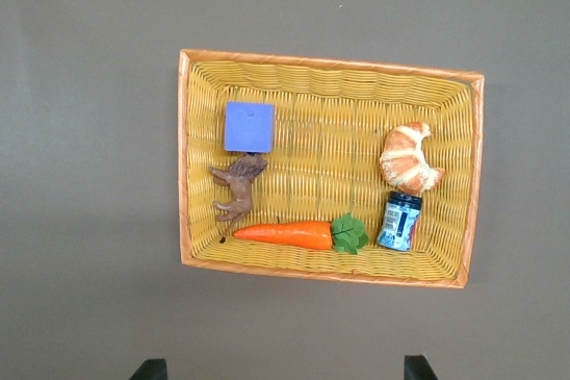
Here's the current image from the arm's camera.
Which has the shorter real-world length, the yellow tray seen at <338, 107> or the purple cube seen at <248, 125>?
Answer: purple cube
If the purple cube seen at <248, 125> stays put, which way does the yellow tray seen at <338, 107> go to reach it, right or left?
Answer: left
